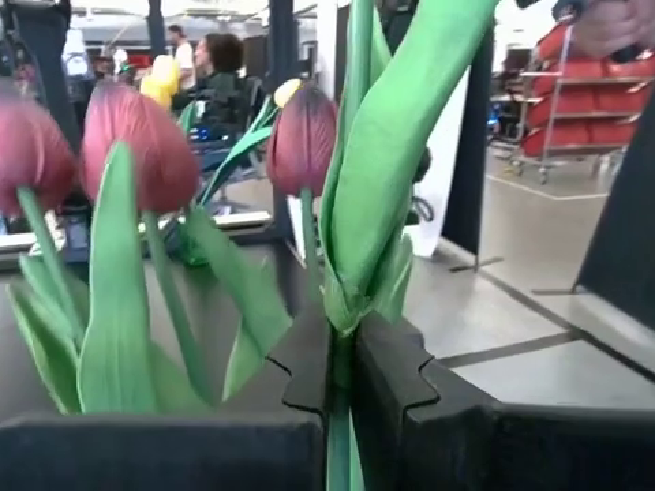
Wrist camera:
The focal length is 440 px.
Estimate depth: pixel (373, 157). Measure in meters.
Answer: 0.092
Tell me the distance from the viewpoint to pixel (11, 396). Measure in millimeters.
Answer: 416
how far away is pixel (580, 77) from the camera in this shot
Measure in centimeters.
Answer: 423.8
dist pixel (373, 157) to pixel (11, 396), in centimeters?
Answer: 48.8
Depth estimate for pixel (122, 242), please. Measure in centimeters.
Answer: 10.8
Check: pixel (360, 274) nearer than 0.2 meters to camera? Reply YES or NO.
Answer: YES.
